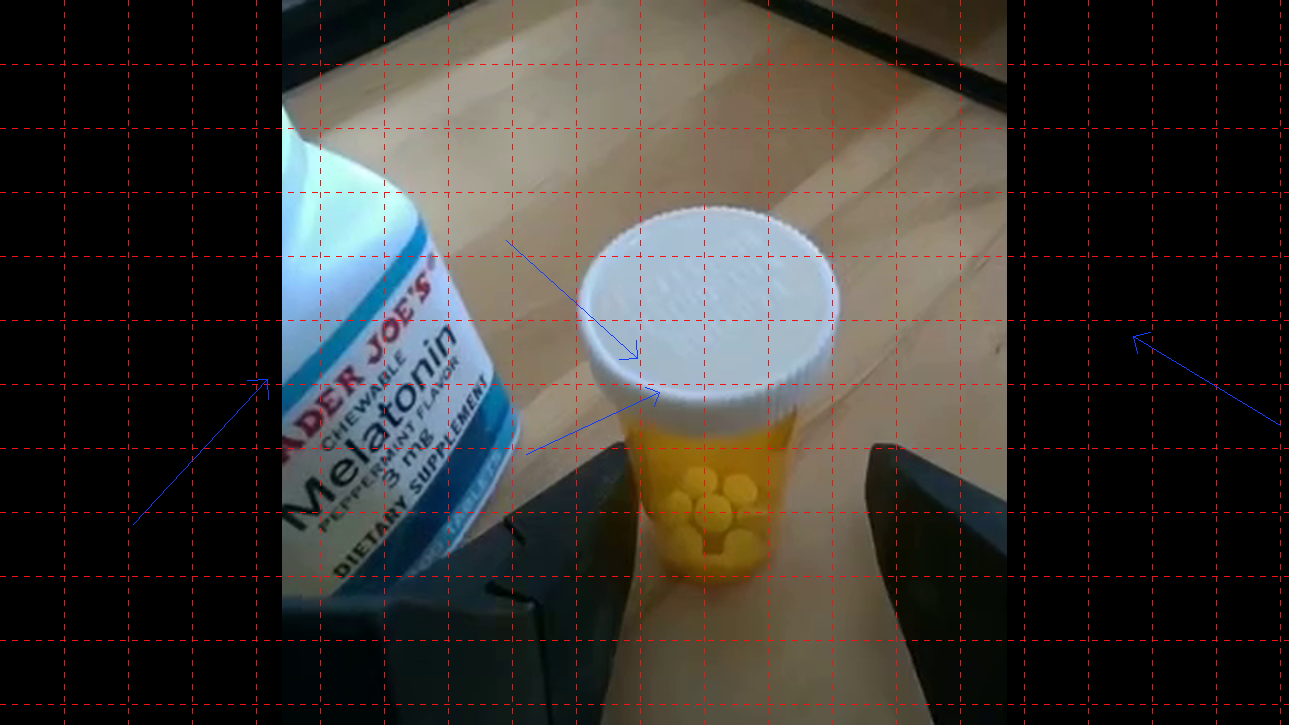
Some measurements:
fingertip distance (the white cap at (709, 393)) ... 5 centimeters.
